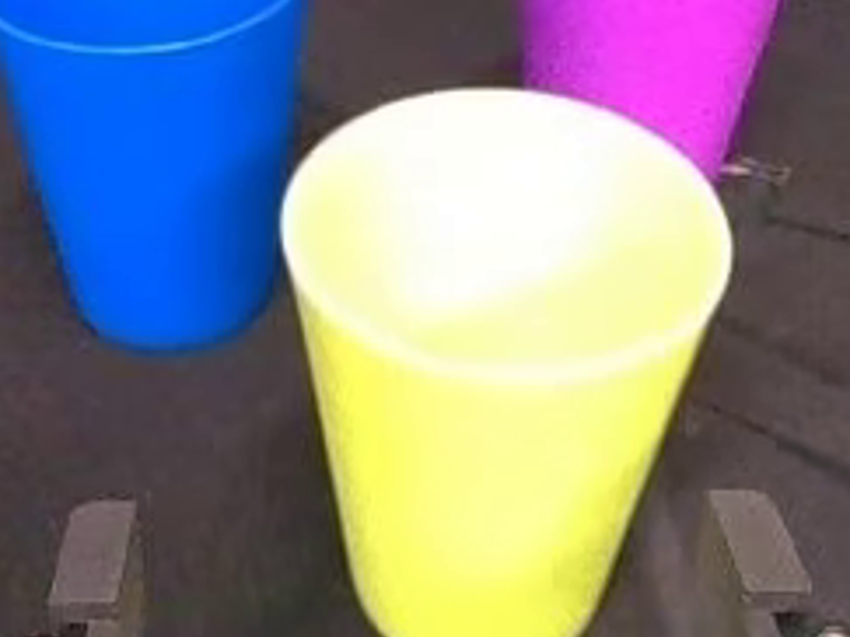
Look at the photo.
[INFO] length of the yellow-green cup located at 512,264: 0.092 m
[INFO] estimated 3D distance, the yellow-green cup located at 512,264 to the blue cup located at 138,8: 0.108 m
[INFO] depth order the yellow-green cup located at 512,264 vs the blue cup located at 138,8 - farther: the blue cup
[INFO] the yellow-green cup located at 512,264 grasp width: 0.054 m
